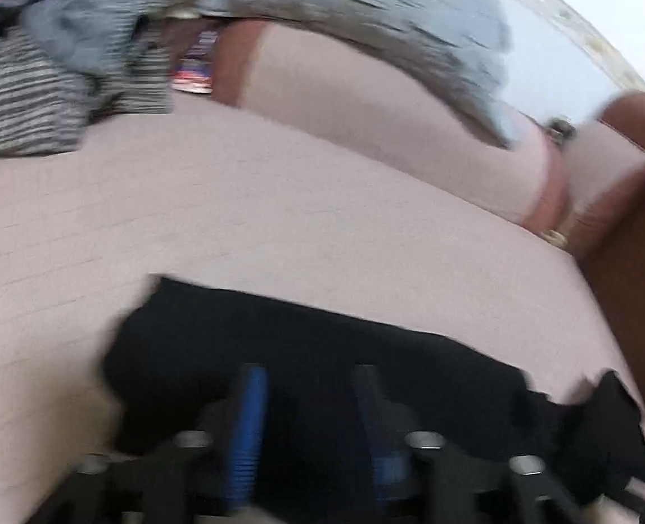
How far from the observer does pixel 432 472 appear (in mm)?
63

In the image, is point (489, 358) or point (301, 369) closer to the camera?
point (301, 369)

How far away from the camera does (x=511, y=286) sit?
1.373ft

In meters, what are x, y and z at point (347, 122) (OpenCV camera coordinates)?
(0.046, -0.246, 0.576)

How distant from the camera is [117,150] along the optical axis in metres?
0.33

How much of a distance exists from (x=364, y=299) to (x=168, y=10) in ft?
1.83

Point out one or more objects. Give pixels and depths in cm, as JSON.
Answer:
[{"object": "pale pink bed", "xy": [29, 275], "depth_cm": 18.0}]

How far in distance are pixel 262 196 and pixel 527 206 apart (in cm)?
56.8

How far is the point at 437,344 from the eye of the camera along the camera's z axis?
0.25 m

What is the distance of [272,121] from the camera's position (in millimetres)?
550

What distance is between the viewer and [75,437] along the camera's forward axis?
4.97 inches

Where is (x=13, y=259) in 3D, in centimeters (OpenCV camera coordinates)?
(-22.9, -0.9, 18.1)

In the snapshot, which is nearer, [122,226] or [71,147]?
[122,226]

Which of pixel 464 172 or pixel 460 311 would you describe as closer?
pixel 460 311

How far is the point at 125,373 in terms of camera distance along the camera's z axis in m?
0.16

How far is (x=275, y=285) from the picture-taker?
265 mm

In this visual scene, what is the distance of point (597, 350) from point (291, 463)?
51.9 centimetres

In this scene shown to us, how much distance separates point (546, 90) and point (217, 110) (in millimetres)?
843
